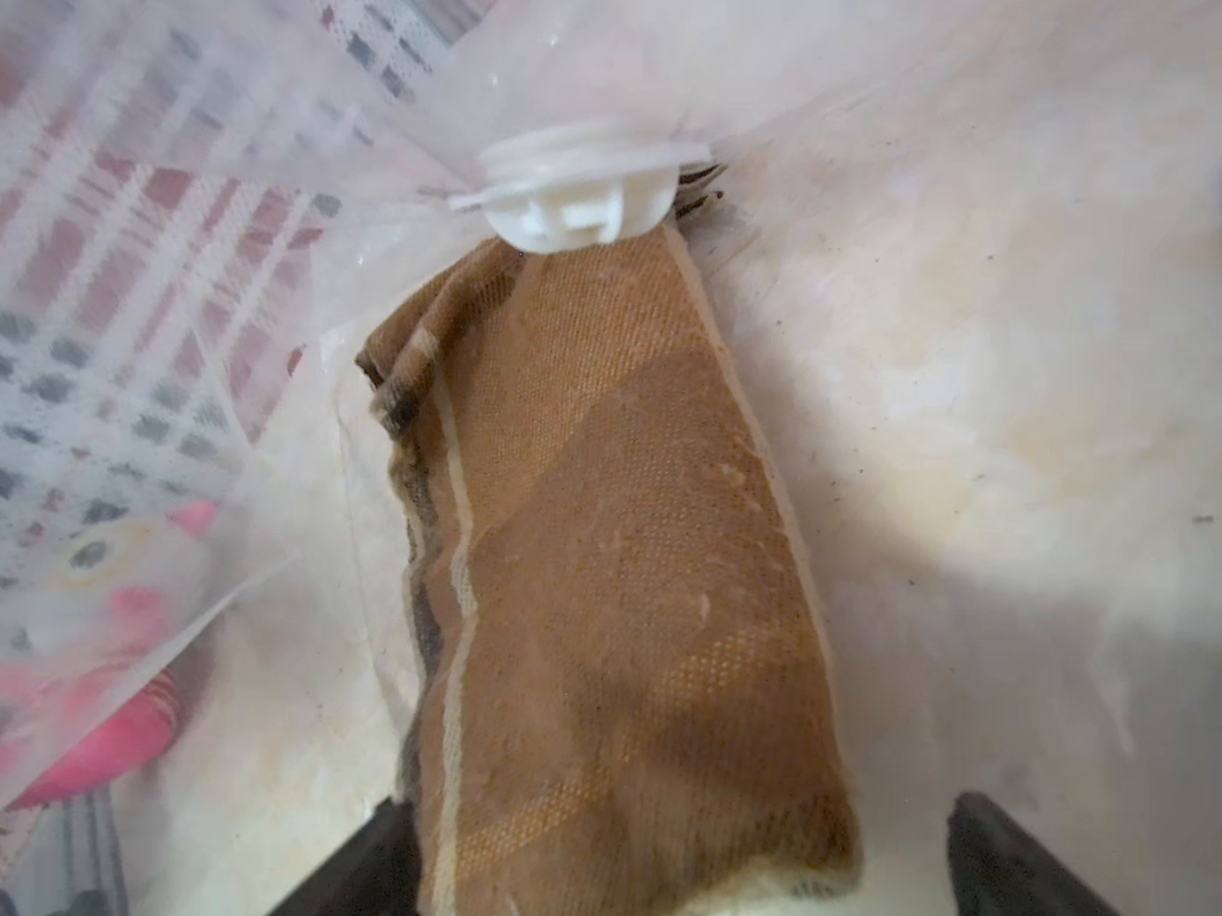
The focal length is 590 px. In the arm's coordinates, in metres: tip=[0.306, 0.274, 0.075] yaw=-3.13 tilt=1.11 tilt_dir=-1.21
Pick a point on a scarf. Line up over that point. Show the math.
Scarf: at (621, 587)
Spot straight below the gripper: (834, 868)
Gap right in the picture ≈ -0.034 m
Gap up in the picture ≈ 0.060 m
Picture right, in the arm's axes = (cos(yaw), sin(yaw)) = (cos(-3.13), sin(-3.13)) = (-1.000, -0.012)
Picture up, in the arm's axes = (-sin(yaw), cos(yaw)) = (0.012, -1.000)
Move = gap right × picture right + gap up × picture up = -0.034 × (-1.000, -0.012) + 0.060 × (0.012, -1.000) = (0.035, -0.060) m
Goal = tip + move = (0.306, 0.274) + (0.035, -0.060) = (0.341, 0.214) m
Length of the move = √(0.035² + (-0.060)²) = 0.069 m
Lined up before the move (within 0.02 m)? 0.069 ≥ 0.02, so no
